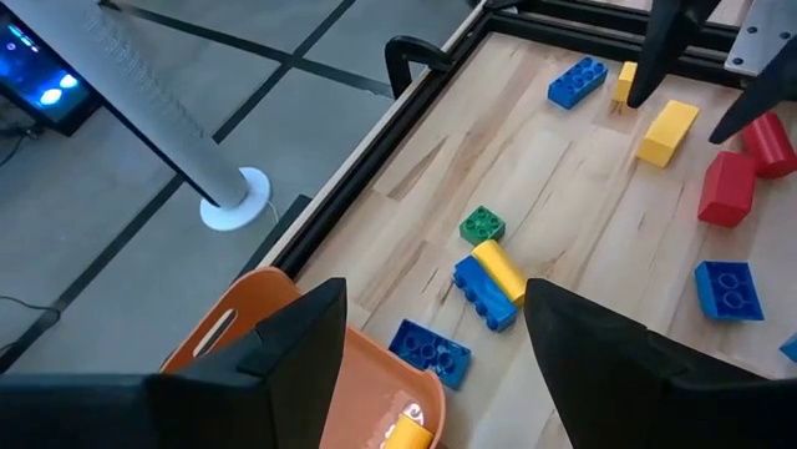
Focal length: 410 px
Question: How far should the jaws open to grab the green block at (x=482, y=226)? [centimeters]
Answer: ~3.5 centimeters.

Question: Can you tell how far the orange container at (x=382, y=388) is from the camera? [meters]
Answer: ~0.348 meters.

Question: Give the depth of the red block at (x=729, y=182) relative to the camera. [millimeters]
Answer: ~354 millimeters.

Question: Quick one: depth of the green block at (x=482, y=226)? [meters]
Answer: ~0.390 meters.

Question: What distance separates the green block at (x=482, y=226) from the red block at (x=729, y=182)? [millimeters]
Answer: ~219 millimeters.

